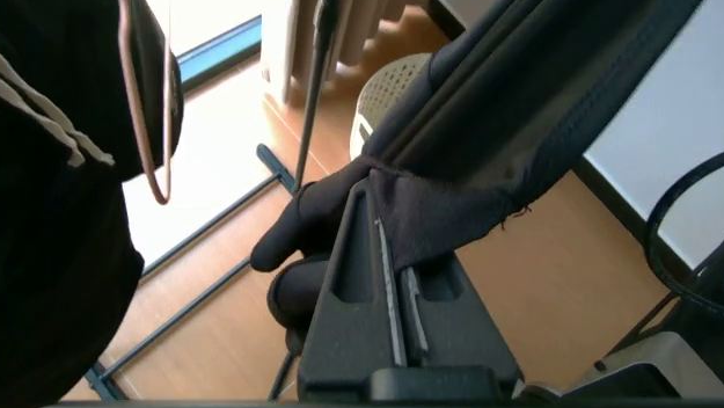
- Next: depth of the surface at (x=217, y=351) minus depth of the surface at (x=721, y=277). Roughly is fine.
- 2ft
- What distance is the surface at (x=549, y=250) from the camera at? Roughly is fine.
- 5ft
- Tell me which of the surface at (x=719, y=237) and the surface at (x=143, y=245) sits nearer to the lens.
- the surface at (x=143, y=245)
